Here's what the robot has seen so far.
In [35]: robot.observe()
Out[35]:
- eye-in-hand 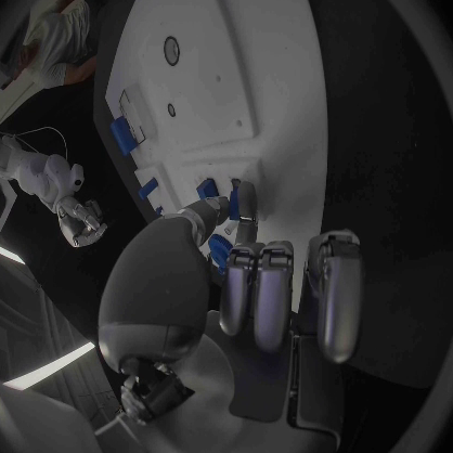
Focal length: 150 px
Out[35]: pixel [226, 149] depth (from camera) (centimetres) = 13.1
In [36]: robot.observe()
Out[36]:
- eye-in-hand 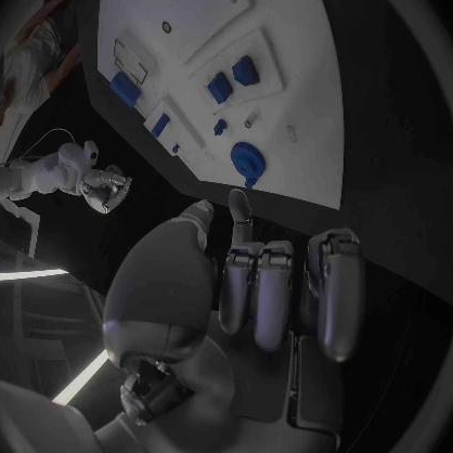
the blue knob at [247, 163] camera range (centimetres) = 21.6
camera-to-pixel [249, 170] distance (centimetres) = 22.9
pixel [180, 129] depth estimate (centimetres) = 24.7
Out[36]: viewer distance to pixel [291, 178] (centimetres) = 21.2
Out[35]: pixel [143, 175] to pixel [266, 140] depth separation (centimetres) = 18.1
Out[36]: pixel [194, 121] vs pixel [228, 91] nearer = pixel [228, 91]
